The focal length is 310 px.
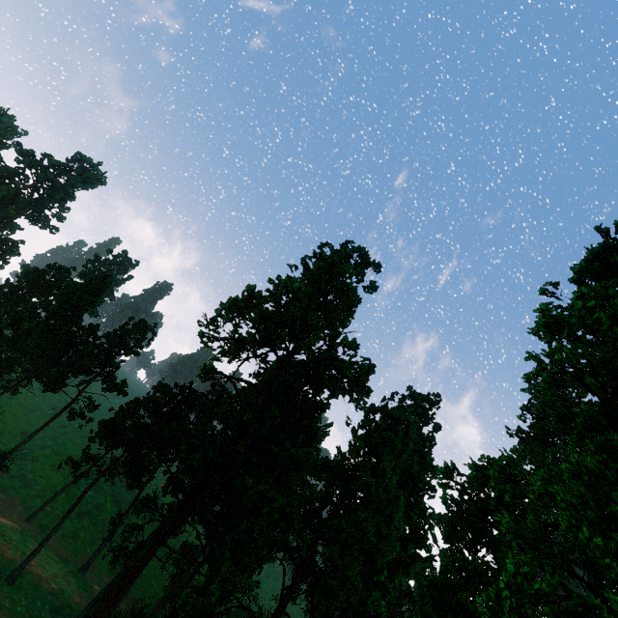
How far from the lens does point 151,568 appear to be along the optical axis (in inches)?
2079

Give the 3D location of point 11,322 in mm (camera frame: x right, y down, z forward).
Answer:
(-48143, 2107, 49938)

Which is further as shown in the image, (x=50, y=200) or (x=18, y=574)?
(x=50, y=200)

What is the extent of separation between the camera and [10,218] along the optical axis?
69750mm

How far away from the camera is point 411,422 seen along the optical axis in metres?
25.6

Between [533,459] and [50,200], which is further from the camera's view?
[50,200]

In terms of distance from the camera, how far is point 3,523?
122ft

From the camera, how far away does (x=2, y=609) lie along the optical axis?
87.4 ft

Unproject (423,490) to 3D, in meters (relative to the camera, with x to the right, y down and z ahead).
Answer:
(13.26, 20.98, 35.81)

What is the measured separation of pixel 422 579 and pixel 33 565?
42910 mm

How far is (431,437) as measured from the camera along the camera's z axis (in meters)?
42.8

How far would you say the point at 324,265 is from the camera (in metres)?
41.9

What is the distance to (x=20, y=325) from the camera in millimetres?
53156

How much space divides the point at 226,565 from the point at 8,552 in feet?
108

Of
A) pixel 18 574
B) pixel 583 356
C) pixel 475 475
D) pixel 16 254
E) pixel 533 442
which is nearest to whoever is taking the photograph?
pixel 583 356

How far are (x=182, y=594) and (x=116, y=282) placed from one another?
7111 centimetres

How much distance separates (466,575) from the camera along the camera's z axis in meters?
14.4

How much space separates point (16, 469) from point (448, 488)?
2635 inches

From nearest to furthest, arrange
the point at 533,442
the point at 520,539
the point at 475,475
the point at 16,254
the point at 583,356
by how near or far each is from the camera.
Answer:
1. the point at 520,539
2. the point at 583,356
3. the point at 475,475
4. the point at 533,442
5. the point at 16,254

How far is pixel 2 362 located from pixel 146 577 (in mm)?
41063

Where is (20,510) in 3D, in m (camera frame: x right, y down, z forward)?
(-39.91, 27.87, 42.78)

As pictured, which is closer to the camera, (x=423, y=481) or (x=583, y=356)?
(x=583, y=356)

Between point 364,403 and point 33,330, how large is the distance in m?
54.5
